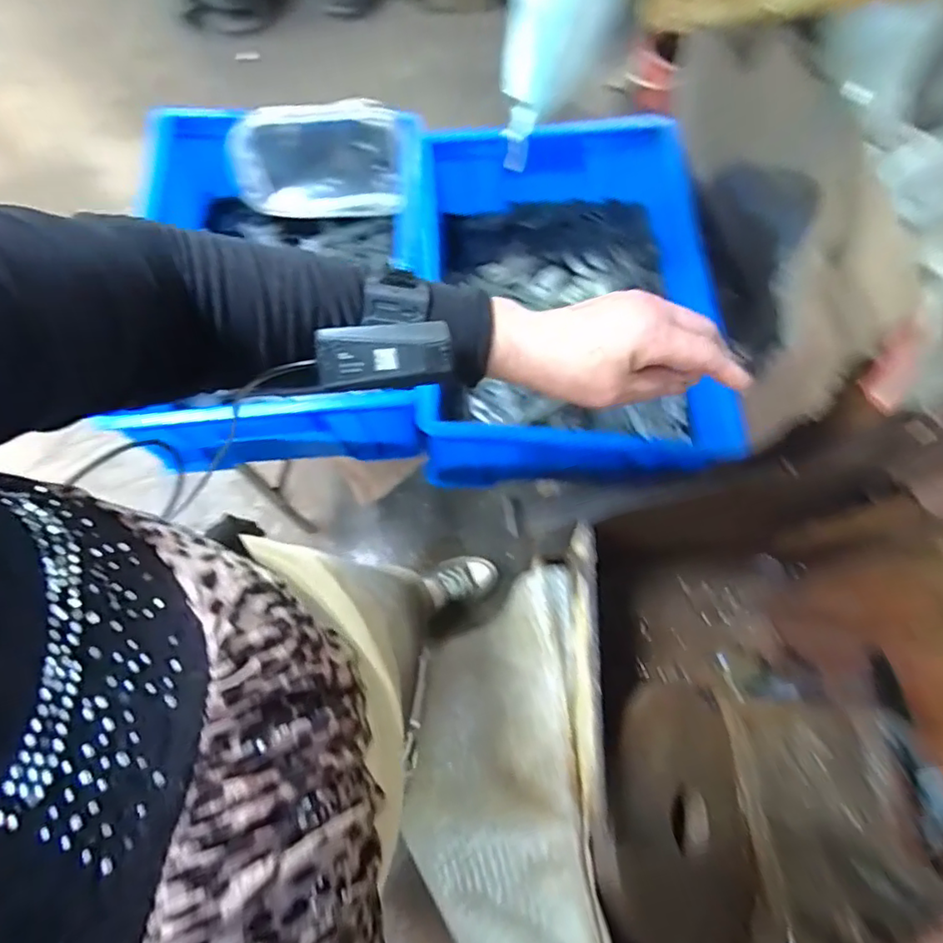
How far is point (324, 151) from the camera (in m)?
0.665
